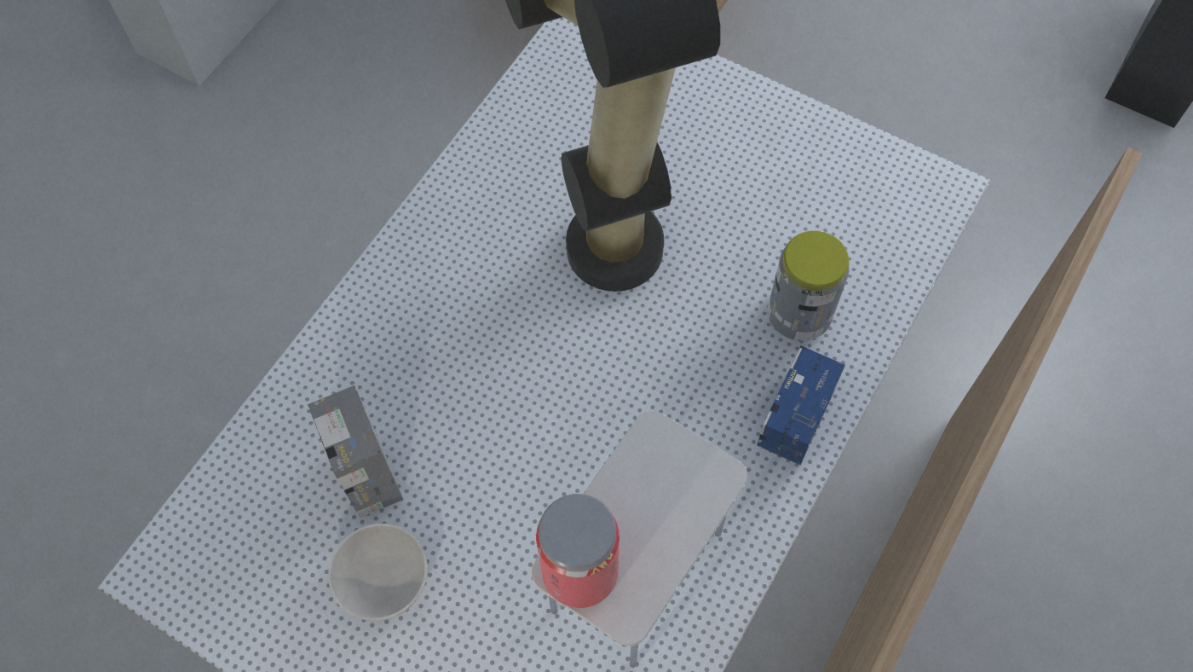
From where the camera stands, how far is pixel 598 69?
1.191 meters

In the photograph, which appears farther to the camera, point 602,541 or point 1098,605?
point 1098,605

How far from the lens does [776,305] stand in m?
1.613

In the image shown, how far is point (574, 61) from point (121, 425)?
1227mm

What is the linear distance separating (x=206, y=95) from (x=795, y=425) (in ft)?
6.019

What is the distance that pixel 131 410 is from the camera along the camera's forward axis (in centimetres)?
244.2

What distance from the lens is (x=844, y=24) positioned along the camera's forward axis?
2871mm

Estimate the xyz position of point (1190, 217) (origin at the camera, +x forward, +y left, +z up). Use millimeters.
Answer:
(2626, -1282, 257)

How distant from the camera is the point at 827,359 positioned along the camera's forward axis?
1564mm

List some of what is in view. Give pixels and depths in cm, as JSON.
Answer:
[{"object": "jar", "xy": [808, 285], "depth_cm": 152.2}]

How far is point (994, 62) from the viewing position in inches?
110.92

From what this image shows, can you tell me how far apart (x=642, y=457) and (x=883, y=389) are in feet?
3.939

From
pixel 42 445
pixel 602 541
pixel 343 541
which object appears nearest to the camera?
pixel 602 541

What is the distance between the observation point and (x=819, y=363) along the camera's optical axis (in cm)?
156.1

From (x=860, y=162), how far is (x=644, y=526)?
728 mm

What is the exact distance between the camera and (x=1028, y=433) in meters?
2.405

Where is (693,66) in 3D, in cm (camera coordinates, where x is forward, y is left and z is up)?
(186.7, -14.8, 41.3)

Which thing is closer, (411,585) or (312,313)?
(411,585)
